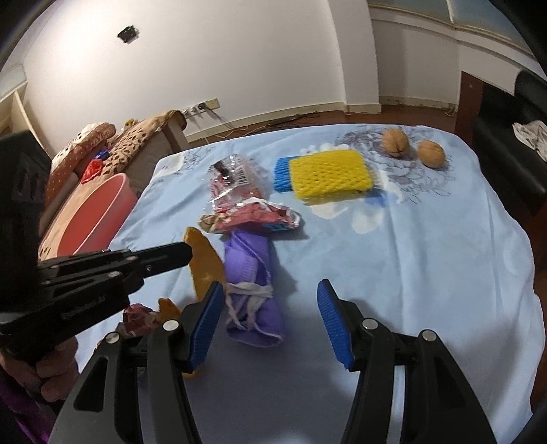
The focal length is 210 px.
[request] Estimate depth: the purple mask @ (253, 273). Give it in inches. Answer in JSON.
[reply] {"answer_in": 5.7}
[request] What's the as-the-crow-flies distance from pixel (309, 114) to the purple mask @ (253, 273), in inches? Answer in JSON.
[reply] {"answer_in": 66.3}
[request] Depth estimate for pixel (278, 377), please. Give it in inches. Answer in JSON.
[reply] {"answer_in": 4.6}
